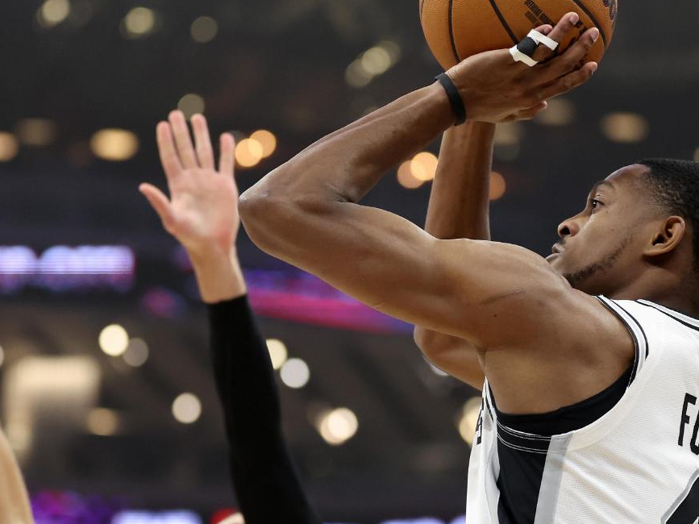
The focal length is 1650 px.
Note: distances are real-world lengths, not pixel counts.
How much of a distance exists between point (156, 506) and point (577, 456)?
68.0ft

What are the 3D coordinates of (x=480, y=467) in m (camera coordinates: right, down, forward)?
(0.24, 0.37, 2.94)

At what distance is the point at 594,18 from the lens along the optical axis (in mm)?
3383

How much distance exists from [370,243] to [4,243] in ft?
73.1

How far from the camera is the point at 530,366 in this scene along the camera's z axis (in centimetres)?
282

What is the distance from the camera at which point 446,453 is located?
24496mm

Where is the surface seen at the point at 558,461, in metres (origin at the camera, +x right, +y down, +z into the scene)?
(0.36, 0.34, 2.81)

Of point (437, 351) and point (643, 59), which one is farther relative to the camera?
point (643, 59)

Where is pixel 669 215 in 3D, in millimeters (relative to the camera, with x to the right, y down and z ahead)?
(613, -89, 3128)

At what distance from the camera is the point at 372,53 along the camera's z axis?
27230mm

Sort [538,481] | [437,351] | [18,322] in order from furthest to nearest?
[18,322], [437,351], [538,481]

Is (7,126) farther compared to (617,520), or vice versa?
(7,126)

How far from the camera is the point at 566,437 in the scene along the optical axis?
2810 millimetres

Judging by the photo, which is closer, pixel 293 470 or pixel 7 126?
pixel 293 470

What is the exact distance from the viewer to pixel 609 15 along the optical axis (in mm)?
3429

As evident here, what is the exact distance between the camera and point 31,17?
90.6ft

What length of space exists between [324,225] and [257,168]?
2303cm

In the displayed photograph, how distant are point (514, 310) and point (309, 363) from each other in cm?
2390

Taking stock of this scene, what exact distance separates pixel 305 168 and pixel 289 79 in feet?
80.2

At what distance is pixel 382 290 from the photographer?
282 centimetres

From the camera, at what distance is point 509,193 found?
26.0 metres

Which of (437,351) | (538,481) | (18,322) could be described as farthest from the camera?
(18,322)

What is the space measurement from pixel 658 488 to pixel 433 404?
79.4 ft
